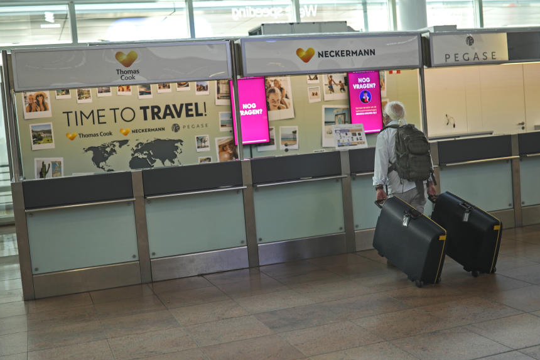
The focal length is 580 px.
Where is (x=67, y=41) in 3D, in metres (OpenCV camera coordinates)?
(-3.58, -2.45, 10.25)

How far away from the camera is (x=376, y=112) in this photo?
7.46 meters

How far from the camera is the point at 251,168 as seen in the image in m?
5.99

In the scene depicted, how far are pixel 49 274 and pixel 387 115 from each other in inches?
140

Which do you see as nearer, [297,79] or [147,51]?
[147,51]

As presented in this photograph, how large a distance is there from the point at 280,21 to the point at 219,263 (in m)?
6.85

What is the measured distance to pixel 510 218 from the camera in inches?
279

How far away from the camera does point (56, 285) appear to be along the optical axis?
5462mm

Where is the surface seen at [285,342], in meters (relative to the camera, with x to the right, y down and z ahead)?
(0.10, 1.06, 3.83)

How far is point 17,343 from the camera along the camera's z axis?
13.8 ft

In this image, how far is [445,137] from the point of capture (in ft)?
23.3

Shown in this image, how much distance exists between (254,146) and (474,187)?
106 inches

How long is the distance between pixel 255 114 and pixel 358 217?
5.92ft

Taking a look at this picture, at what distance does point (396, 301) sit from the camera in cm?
450

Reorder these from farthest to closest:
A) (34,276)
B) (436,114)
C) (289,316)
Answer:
(436,114) → (34,276) → (289,316)

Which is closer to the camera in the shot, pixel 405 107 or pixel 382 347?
pixel 382 347

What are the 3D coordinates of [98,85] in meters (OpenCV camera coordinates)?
(-1.61, -0.88, 5.43)

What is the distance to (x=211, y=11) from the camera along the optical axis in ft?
35.9

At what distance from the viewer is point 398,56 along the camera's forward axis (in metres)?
6.39

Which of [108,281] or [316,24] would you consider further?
[316,24]

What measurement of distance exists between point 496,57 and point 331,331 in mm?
4327

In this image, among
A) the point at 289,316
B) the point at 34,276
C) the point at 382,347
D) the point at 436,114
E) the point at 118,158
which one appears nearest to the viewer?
the point at 382,347

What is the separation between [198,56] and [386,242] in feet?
8.31
